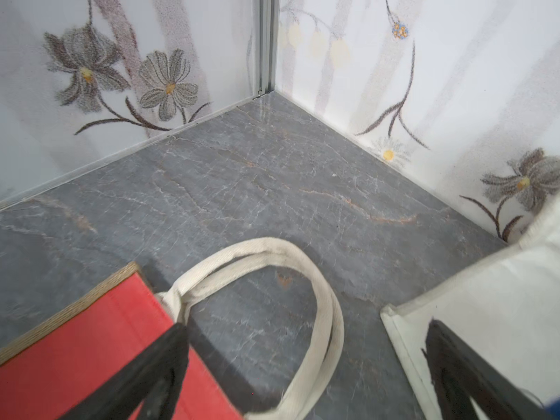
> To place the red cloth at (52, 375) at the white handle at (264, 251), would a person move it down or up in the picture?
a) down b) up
b
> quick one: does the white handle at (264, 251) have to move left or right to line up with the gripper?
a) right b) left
a
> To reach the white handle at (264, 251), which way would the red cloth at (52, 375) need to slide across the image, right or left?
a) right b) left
a
